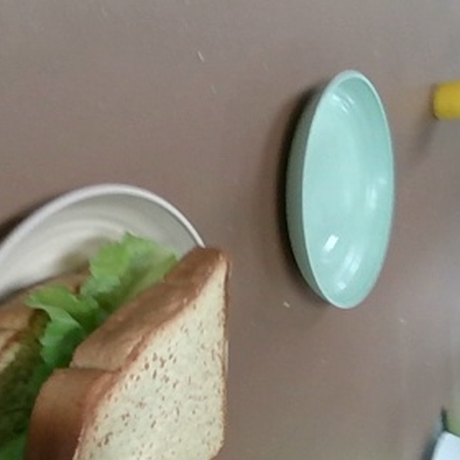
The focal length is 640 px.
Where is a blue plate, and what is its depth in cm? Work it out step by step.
Position in the image: (342, 163)
Edges: (340, 76), (340, 306)
Size in the image = 306 - 76 = 230 px
Actual size ~ 19.7 cm
Depth = focal length * actual size / size in the image = 640 * 19.7 / 230 = 54.8 cm
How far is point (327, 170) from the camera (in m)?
0.567
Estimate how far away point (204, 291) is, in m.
0.279
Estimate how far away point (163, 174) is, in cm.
38.6
